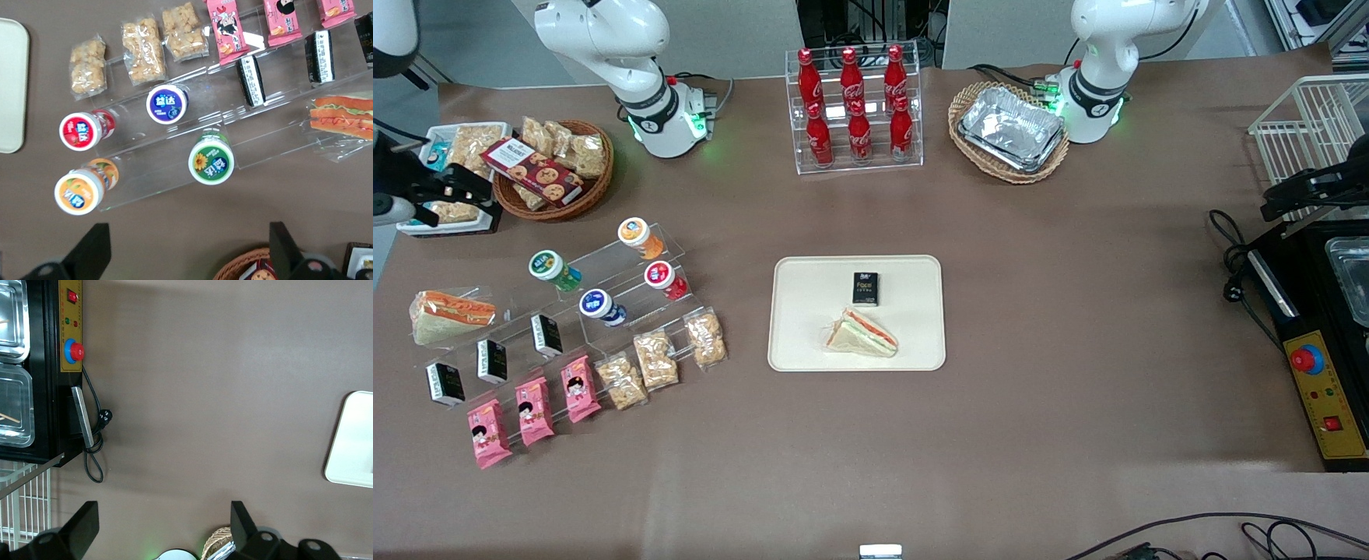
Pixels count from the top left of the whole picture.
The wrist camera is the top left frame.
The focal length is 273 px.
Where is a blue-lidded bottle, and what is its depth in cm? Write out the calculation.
Location: (167, 104)
Edge pixels: (146, 104), (187, 104)
Size in the image = 187 - 146 = 41 px
Physical size ~ 5.7 cm
Distance = focal length * physical size / size in the image = 273 * 5.7 / 41 = 38.0 cm
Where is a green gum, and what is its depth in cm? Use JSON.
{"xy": [211, 160], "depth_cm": 32.5}
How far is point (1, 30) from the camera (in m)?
0.530
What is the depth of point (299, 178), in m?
0.566
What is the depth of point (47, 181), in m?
0.576
